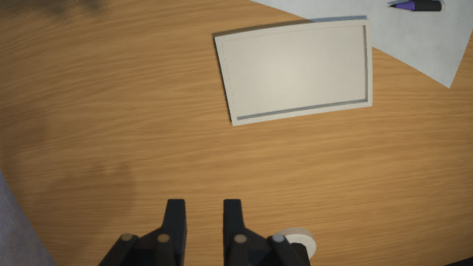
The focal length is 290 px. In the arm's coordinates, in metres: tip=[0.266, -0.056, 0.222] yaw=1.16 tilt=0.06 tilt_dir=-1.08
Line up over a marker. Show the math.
Marker: pixel (422, 5)
Going straight down, the gripper lands at: (218, 78)
Error right in the picture ≈ 0.262 m
Error up in the picture ≈ 0.129 m
Picture right, in the arm's axes = (cos(yaw), sin(yaw)) = (cos(1.16), sin(1.16)) = (0.399, 0.917)
Picture up, in the arm's axes = (-sin(yaw), cos(yaw)) = (-0.917, 0.399)
Move = error right × picture right + error up × picture up = 0.262 × (0.399, 0.917) + 0.129 × (-0.917, 0.399) = (-0.014, 0.292) m
Target = tip + move = (0.266, -0.056) + (-0.014, 0.292) = (0.252, 0.236) m
Distance to move = √((-0.014)² + 0.292²) = 0.292 m
Lined up already (within 0.02 m)? 0.292 ≥ 0.02, so no
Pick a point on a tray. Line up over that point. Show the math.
Tray: pixel (296, 69)
Going straight down, the gripper lands at: (218, 78)
Error right in the picture ≈ 0.099 m
Error up in the picture ≈ 0.017 m
Picture right, in the arm's axes = (cos(yaw), sin(yaw)) = (cos(1.16), sin(1.16)) = (0.399, 0.917)
Picture up, in the arm's axes = (-sin(yaw), cos(yaw)) = (-0.917, 0.399)
Move = error right × picture right + error up × picture up = 0.099 × (0.399, 0.917) + 0.017 × (-0.917, 0.399) = (0.024, 0.098) m
Target = tip + move = (0.266, -0.056) + (0.024, 0.098) = (0.290, 0.042) m
Distance to move = √(0.024² + 0.098²) = 0.101 m
Lined up already (within 0.02 m)? 0.101 ≥ 0.02, so no
